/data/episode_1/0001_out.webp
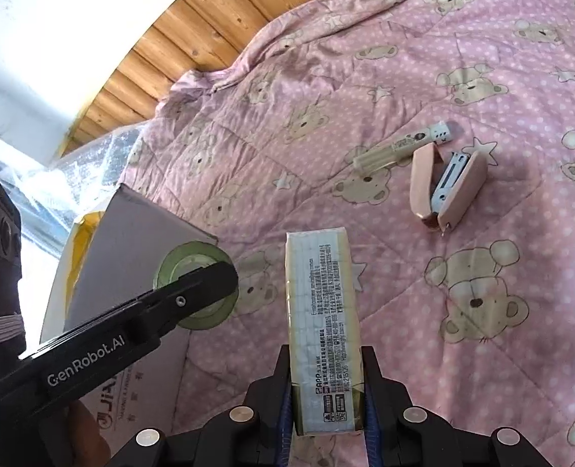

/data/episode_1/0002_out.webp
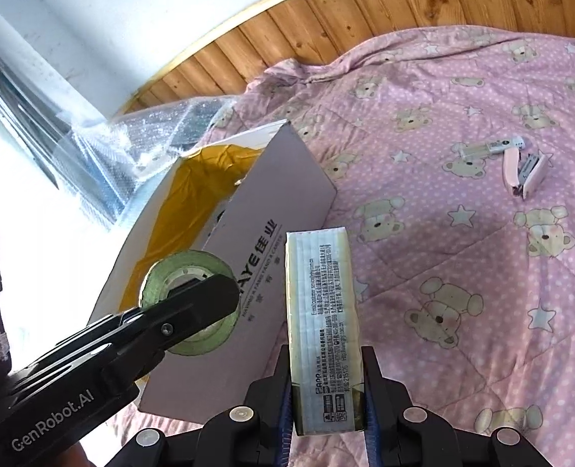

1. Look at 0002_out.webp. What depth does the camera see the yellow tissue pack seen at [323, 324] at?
Approx. 4 in
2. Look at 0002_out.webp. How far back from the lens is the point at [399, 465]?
Approx. 2 in
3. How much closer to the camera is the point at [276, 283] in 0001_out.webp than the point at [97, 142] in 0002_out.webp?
26 in
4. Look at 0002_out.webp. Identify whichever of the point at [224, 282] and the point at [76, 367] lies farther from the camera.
The point at [224, 282]
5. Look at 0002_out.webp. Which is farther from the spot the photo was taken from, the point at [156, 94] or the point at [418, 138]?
The point at [156, 94]
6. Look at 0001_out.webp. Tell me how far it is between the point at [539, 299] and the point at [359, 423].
Approx. 5 in
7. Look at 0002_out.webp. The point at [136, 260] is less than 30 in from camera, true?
Yes
